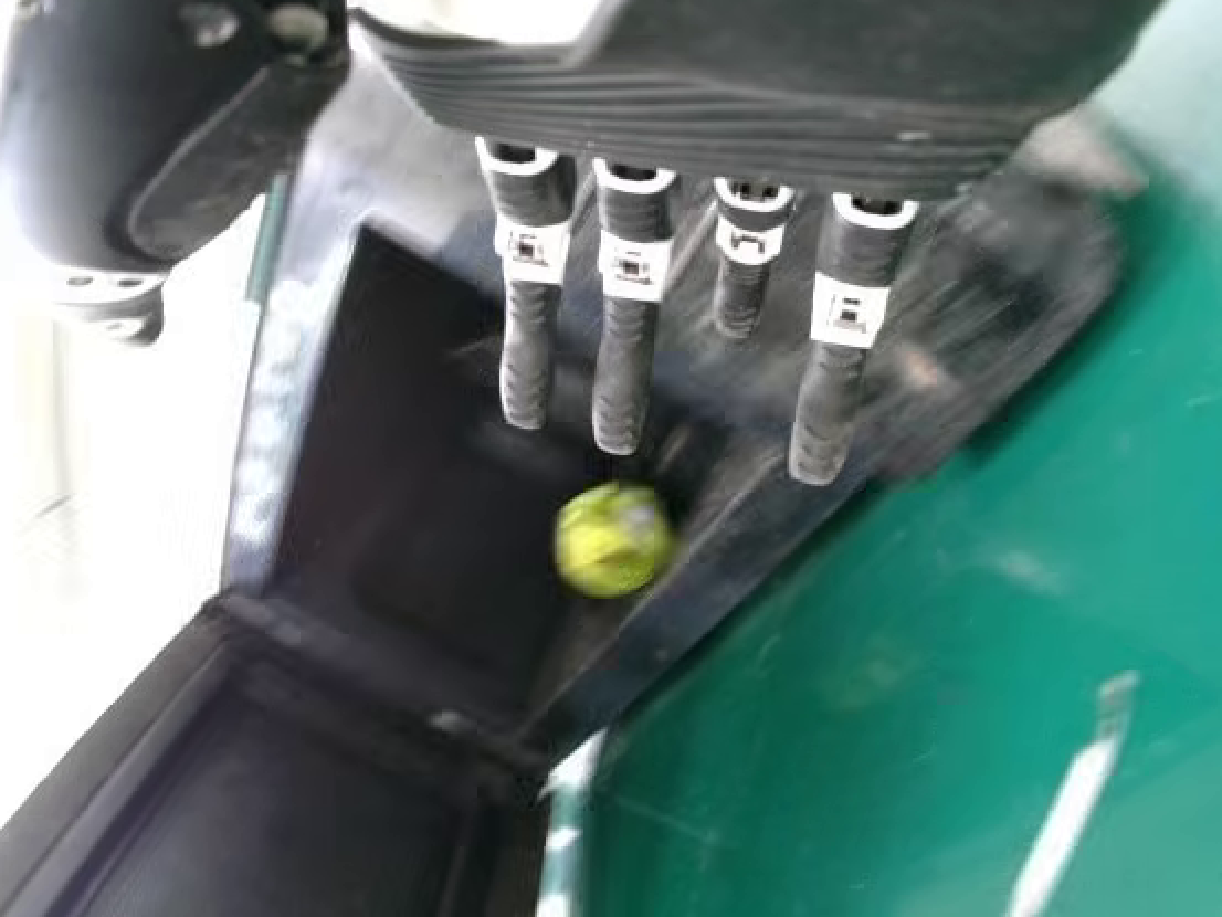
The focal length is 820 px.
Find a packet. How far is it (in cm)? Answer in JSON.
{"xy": [615, 538], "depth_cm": 40.6}
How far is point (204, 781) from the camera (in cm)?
34.8
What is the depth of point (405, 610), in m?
0.50
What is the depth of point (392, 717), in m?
0.45
